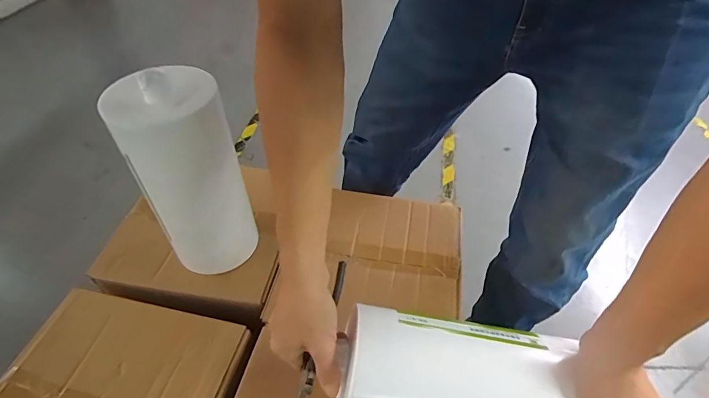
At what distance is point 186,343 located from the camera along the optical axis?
0.527m

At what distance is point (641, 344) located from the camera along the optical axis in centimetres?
33.7

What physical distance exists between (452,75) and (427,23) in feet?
0.246

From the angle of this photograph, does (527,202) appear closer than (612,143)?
No

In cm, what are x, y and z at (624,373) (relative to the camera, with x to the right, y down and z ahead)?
(24.0, 15.6, 35.6)

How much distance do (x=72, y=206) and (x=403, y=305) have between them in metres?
0.947

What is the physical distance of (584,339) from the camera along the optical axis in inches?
15.91

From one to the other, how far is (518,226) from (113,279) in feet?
1.959

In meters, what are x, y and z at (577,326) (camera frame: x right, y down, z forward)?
(0.578, 0.331, 1.044)

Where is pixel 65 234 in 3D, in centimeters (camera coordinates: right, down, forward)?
(-76.6, 9.6, 106.4)

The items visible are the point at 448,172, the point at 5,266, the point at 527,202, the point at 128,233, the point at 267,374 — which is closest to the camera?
the point at 267,374

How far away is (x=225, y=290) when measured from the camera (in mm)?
611

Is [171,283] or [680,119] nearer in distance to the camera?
[680,119]

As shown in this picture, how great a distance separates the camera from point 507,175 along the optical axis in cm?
132.9

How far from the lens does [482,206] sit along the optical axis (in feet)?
4.315

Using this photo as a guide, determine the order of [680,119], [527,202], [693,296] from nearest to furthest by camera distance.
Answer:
[693,296] < [680,119] < [527,202]

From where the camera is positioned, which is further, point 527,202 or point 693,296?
point 527,202

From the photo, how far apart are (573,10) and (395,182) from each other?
0.425m

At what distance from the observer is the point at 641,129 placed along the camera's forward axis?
16.36 inches

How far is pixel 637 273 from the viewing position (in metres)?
0.343

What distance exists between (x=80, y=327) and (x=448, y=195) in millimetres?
966

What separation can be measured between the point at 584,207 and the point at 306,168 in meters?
0.339

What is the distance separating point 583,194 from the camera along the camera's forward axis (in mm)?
475
